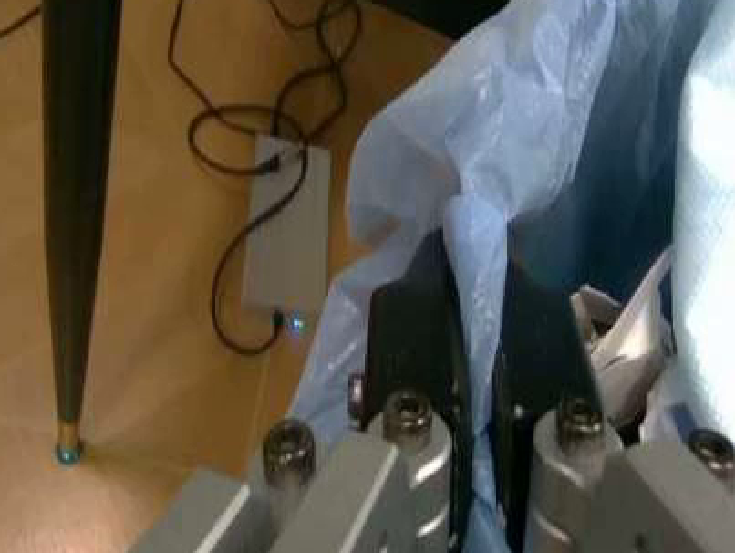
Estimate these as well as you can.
Between the point at (719,135) and the point at (188,207), which is further from where the shot was taken?
the point at (188,207)

If you stretched a string from the point at (179,296) straight to the point at (113,322), how long would it be?
9.8 centimeters

What's the camera's distance to the point at (19,50)?
104.1 centimeters

Estimate how far from the lens the point at (113,322) is.
92.2 centimeters

Which is the more distant of the point at (602,24) and the point at (179,296)?
the point at (179,296)

How far is the point at (719,135) away from the point at (31,398)?
92.8 centimeters

Depth estimate for the point at (31,398), please.
85.9 centimeters

